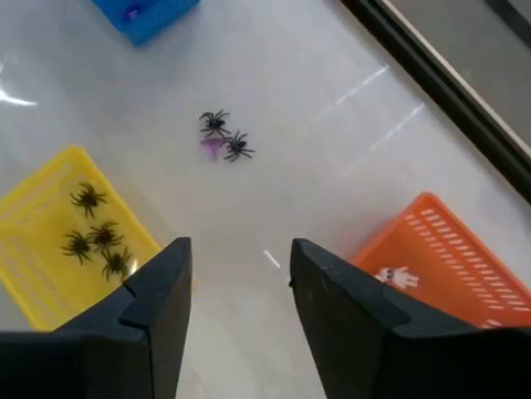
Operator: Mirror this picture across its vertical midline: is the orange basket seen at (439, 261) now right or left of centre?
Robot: left
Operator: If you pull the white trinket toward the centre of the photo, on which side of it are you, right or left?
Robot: left
